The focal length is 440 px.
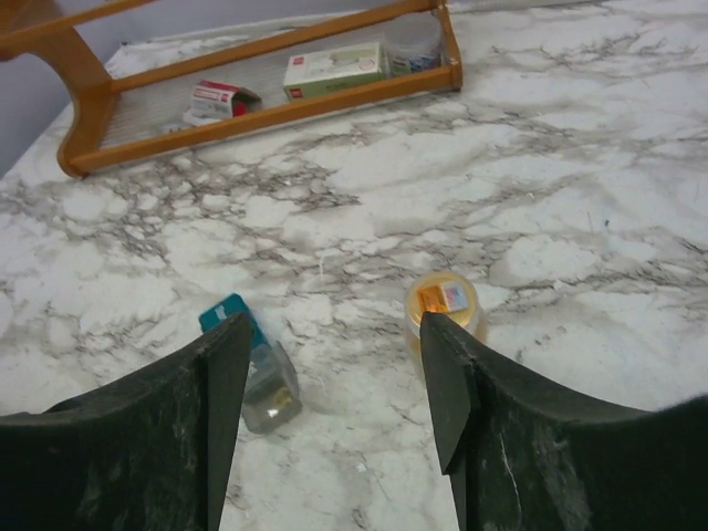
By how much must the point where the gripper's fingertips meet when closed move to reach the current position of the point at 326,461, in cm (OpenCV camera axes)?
(-1.3, 11.3, 14.5)

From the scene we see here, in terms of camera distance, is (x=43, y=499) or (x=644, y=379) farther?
(x=644, y=379)

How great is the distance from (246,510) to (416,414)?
131 mm

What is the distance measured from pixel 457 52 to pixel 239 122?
0.246m

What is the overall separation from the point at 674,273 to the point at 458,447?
29.2cm

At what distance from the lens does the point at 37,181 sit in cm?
58.0

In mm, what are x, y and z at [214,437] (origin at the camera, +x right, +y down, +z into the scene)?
(-35, 42, 106)

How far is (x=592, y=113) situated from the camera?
40.8cm

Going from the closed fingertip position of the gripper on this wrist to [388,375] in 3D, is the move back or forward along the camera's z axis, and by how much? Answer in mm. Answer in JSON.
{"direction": "forward", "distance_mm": 168}

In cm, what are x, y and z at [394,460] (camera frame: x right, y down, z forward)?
(2.5, 12.7, 28.4)

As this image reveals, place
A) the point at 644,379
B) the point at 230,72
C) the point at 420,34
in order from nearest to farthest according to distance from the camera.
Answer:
the point at 644,379 < the point at 420,34 < the point at 230,72

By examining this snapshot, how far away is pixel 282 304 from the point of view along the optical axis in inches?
14.70

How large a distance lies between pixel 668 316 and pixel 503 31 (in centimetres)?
38.6

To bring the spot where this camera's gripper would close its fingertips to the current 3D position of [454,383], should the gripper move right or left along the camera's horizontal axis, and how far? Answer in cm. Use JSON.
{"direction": "right", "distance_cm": 3.0}

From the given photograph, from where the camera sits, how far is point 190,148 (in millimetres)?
533

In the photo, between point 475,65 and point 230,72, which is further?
point 230,72

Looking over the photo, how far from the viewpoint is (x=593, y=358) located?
0.947 ft

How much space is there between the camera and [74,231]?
0.501 metres

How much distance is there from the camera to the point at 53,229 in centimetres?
51.1

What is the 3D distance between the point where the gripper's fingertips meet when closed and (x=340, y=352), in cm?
19.3

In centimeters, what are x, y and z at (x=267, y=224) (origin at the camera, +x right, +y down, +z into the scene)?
(-8.8, -4.3, 43.1)

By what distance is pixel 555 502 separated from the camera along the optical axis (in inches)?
2.38

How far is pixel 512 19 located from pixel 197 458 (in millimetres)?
593

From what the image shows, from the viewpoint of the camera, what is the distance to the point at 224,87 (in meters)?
0.506

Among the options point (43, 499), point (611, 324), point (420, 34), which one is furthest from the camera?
point (420, 34)

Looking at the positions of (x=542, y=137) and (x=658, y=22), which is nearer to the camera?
(x=542, y=137)

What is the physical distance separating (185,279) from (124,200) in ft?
0.554
